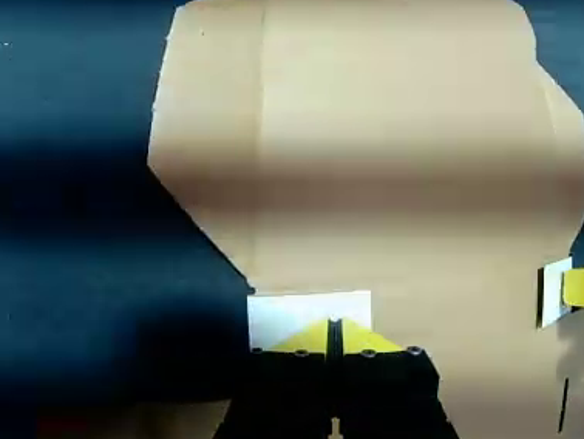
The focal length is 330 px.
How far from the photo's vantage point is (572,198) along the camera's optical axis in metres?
0.147

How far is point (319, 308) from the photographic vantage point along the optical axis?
108mm

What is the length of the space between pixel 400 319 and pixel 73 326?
12.0cm

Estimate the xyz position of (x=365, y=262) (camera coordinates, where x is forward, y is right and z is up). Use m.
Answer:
(0.114, 0.026, -0.015)

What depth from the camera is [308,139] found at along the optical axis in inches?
4.51

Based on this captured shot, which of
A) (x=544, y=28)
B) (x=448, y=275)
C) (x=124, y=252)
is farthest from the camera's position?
(x=544, y=28)

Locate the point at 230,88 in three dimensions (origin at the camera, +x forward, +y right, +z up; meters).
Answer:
(0.110, -0.023, 0.046)

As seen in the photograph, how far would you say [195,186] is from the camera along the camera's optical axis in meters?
0.104

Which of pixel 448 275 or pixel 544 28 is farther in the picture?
pixel 544 28

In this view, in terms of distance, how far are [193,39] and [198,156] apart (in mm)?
49

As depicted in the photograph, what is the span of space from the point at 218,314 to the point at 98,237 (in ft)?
0.160

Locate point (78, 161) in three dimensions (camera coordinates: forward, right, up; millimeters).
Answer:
(98, -78, 19)

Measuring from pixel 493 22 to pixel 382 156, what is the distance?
0.139 m

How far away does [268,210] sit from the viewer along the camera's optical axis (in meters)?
0.109

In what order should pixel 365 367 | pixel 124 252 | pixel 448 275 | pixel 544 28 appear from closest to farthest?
pixel 365 367 → pixel 124 252 → pixel 448 275 → pixel 544 28

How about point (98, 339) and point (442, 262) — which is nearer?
point (98, 339)

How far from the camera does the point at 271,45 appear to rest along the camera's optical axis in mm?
115

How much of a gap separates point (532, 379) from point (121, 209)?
21.0 centimetres

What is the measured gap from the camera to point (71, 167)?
0.098 metres

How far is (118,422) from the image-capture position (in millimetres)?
88

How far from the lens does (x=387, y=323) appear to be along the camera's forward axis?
0.113 metres

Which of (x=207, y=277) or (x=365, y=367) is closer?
(x=365, y=367)

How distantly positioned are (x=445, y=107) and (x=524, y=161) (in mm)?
58
